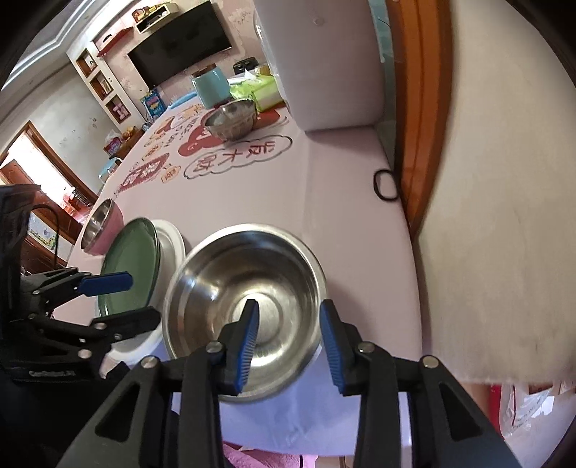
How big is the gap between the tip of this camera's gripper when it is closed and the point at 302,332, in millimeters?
55

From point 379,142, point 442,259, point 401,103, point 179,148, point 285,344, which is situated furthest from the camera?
point 179,148

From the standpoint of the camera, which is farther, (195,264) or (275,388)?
(195,264)

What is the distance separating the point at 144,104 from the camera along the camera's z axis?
1775mm

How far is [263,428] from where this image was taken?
0.147 m

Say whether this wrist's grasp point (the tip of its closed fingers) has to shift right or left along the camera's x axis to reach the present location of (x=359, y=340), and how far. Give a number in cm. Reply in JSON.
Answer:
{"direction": "right", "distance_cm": 2.9}

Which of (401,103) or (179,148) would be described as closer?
(401,103)

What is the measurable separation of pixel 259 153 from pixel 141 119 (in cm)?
278.2

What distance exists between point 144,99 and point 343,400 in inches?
118.81

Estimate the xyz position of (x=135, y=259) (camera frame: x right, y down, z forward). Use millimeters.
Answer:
(-211, 15, 249)

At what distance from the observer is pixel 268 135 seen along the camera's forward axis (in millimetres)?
363

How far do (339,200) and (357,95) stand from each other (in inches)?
6.34

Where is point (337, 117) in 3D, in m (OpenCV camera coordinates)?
(0.072, -0.195, 0.282)

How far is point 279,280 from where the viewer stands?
20.3 centimetres

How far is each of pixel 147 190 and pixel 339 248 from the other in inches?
17.29

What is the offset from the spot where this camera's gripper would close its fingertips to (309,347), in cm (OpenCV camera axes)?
(1.2, 2.7, 0.0)

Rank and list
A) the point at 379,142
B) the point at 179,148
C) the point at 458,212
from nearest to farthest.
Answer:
the point at 458,212 → the point at 379,142 → the point at 179,148

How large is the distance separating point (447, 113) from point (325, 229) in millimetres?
166

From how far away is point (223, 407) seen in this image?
0.164 meters

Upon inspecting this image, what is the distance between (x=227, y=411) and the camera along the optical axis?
0.530 feet

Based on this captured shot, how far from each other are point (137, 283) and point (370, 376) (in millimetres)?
276

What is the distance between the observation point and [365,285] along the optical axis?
0.191 meters

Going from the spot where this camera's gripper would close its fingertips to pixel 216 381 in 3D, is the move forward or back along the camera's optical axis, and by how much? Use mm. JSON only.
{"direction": "back", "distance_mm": 65}

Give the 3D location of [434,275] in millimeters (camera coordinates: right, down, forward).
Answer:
(134, 25, 171)

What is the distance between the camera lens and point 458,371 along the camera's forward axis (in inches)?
4.23

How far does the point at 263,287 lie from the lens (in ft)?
0.701

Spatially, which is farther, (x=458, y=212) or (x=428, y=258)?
(x=428, y=258)
